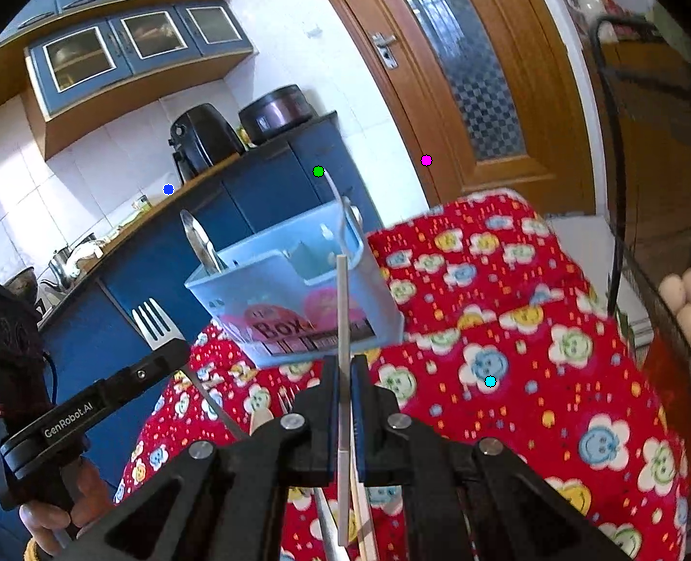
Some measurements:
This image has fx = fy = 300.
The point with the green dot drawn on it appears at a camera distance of 1.208 meters.
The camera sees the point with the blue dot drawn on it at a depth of 1.116 meters.
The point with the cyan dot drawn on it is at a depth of 0.194 meters.
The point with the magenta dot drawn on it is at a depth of 1.297 meters.
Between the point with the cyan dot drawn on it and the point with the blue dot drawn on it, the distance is 1.375 meters.
